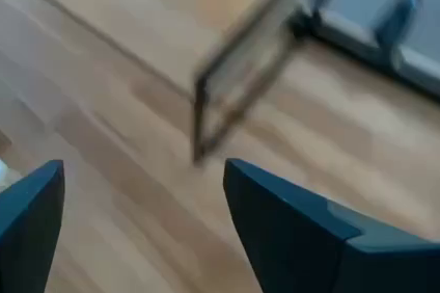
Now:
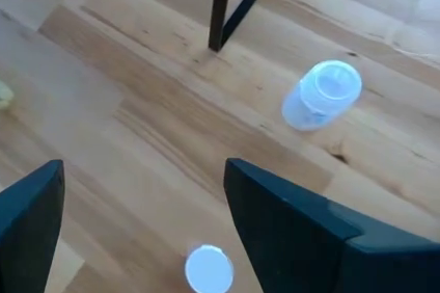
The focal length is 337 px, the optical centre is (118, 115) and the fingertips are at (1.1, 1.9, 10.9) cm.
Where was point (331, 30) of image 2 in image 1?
[296, 159]
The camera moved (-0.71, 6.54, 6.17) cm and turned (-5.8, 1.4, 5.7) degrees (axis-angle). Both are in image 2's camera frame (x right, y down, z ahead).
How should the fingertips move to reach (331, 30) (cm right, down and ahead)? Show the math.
In image 1: (296, 159)
Lens distortion: small
Without the rotation = (296, 159) rotated by (5.8, -1.4, -5.7) degrees = (286, 107)
Parallax in y = 107 − 30 = 77 px
Pixels from centre = 107 − 115 = -8 px
Depth = (focal length × move down − pixels from centre × move ahead) ÷ parallax = (337 × 6.54 − (-8) × 6.17) ÷ 77 = (2203.98 − (-49.36)) ÷ 77 = 2253.34 ÷ 77 = 29.3 cm
Right of the camera ≈ 18.8 cm
Down from the camera ≈ -7.4 cm
Offset = (right, down, depth) − fingertips = (18.8, -7.4, 29.3) − (1.1, 1.9, 10.9) = (17.7, -9.3, 18.4) cm
If I closed now, would that point be between the fingertips? no
